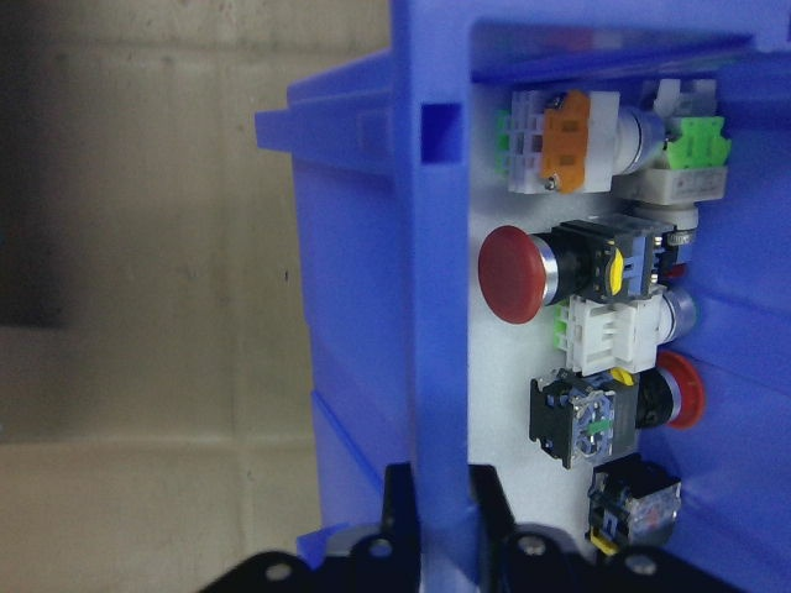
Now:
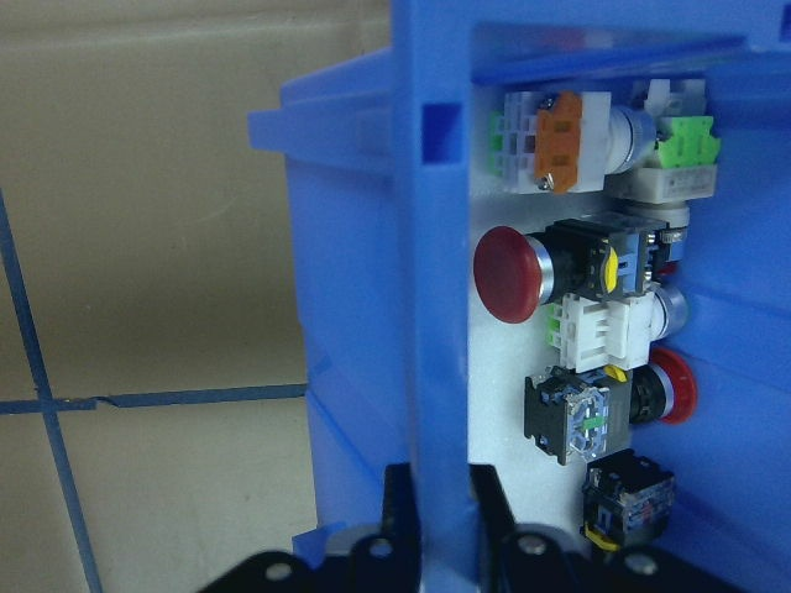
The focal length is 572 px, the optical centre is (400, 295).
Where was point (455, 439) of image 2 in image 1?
moved
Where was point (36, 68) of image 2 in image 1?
out of view
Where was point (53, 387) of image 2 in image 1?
out of view
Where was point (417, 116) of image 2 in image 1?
moved
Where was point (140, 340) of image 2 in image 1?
out of view
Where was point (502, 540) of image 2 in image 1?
on the gripper
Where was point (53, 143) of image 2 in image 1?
out of view
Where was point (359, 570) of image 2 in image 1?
on the gripper
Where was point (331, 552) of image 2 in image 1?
on the gripper
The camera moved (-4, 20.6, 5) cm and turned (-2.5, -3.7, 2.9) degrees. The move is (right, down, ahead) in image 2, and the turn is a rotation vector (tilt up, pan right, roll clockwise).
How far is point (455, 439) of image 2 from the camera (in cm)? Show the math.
Match in image 1: it moved, so can't triangulate
Depth ≈ 12.4 cm
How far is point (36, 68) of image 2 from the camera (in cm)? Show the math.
Match in image 1: out of view, so can't triangulate
Depth ≈ 34.3 cm
